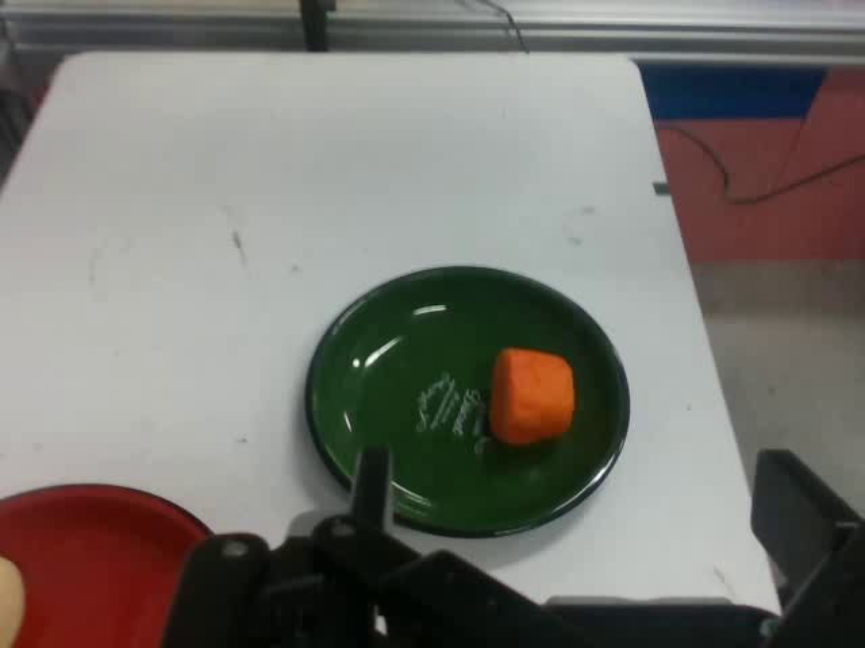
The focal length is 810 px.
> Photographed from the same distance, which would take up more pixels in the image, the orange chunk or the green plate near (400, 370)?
the green plate
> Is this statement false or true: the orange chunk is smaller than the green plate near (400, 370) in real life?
true
